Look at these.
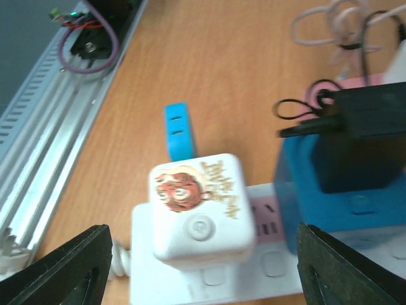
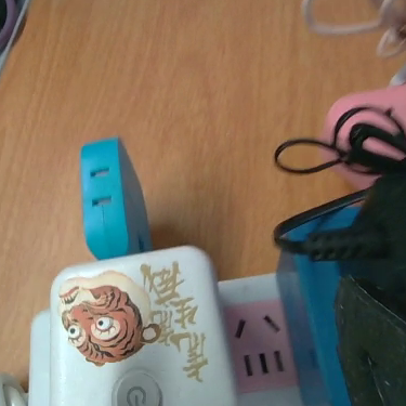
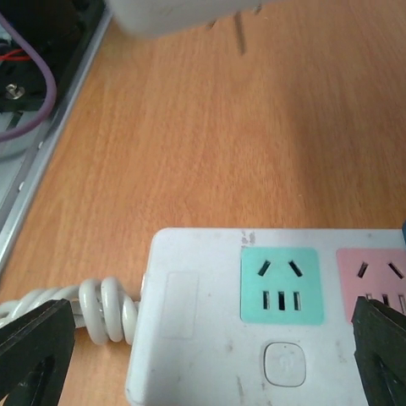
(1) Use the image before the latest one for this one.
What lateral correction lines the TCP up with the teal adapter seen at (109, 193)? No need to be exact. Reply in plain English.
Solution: 0.02 m to the left to line up with the teal adapter seen at (109, 193).
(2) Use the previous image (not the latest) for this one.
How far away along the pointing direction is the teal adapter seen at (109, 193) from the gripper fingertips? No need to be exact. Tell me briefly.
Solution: 0.07 m along the approach axis.
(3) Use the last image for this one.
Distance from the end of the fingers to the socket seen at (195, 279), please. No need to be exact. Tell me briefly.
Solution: Around 0.05 m, I'd say.
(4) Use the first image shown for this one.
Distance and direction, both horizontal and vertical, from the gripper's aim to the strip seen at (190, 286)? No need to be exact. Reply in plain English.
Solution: Needs 0.01 m to the left and 0.08 m down to point at the strip seen at (190, 286).
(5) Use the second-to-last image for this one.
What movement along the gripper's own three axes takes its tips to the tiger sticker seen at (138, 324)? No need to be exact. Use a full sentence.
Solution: Go 0.01 m to the left, 0.03 m down and 0.02 m forward.
